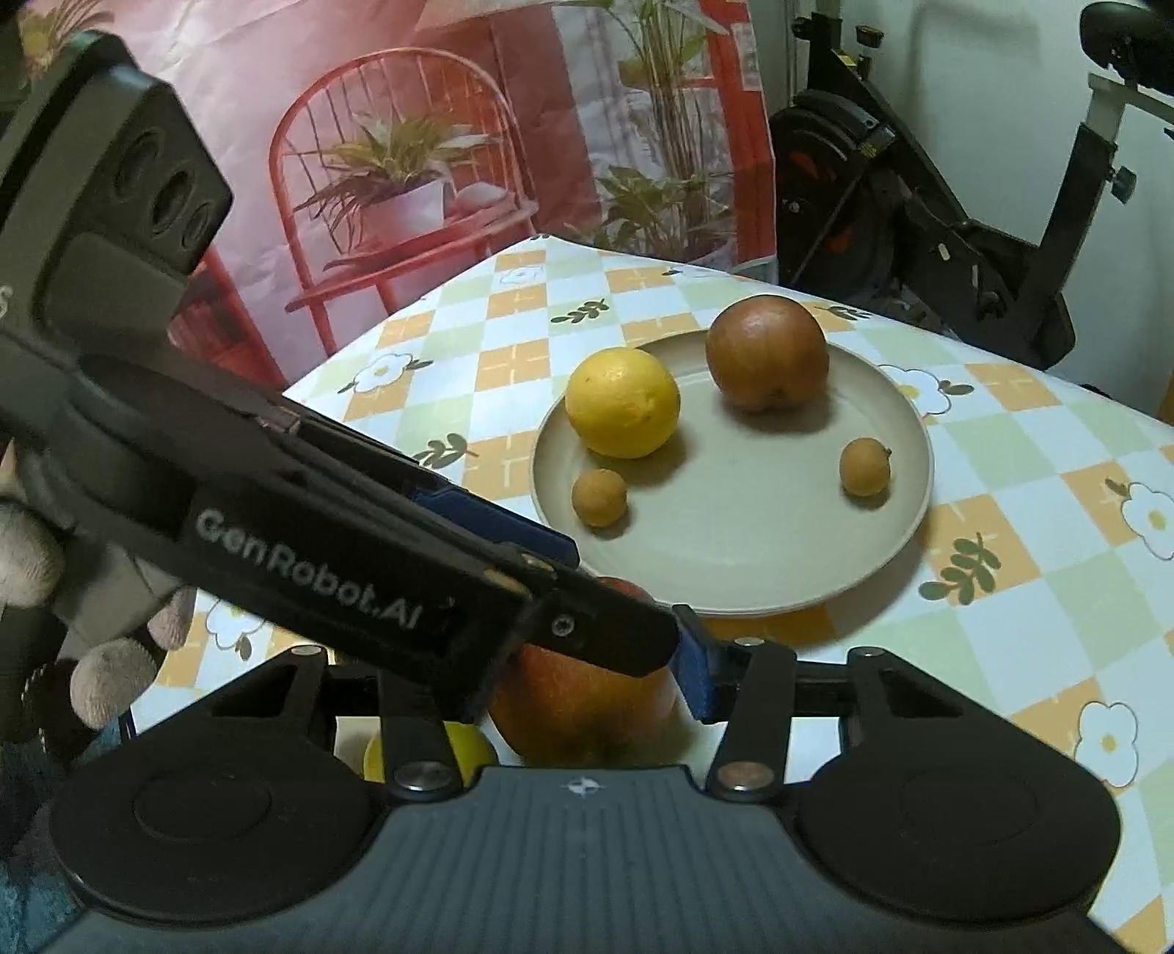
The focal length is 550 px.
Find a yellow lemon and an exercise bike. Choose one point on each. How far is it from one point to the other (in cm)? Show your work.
Yellow lemon: at (621, 398), depth ≈ 24.7 cm
Exercise bike: at (874, 233), depth ≈ 87.7 cm
Difference across the image ≈ 70.8 cm
Depth difference = 87.7 - 24.7 = 63.0 cm
Distance = √(difference across the image² + depth difference²) = √(70.8² + 63.0²) = 94.8 cm
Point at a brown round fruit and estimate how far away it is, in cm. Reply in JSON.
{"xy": [768, 359], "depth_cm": 25.0}
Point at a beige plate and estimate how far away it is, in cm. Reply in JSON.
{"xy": [739, 521], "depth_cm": 24.0}
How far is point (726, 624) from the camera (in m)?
0.210
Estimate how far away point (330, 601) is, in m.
0.077
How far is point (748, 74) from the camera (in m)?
0.783
